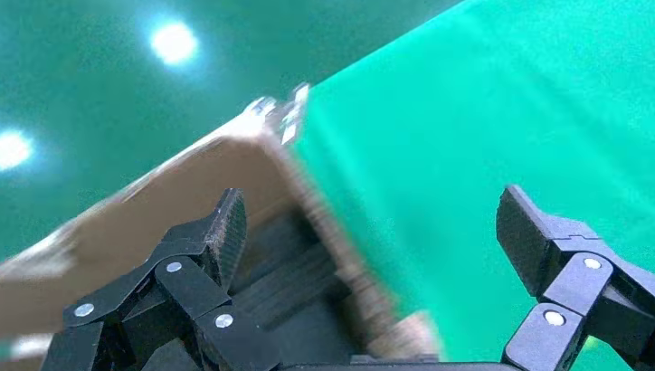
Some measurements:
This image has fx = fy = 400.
Query: What depth does the camera see the spot at (392,227) at? Roughly is fine.
Result: 42 centimeters.
Query: Now find how far the spot at (80,74) is from the spot at (601,18). Roughly is fine.
Result: 64 centimeters.
Query: Please report the distance between the lens and the spot at (80,74). Roughly is fine.
Result: 49 centimeters.
Query: What distance separates the spot at (42,4) from the camera? Roughly is fine.
Result: 52 centimeters.
Query: Is distance camera to the spot at (601,18) smaller than 19 centimeters? Return a boolean.
Result: False
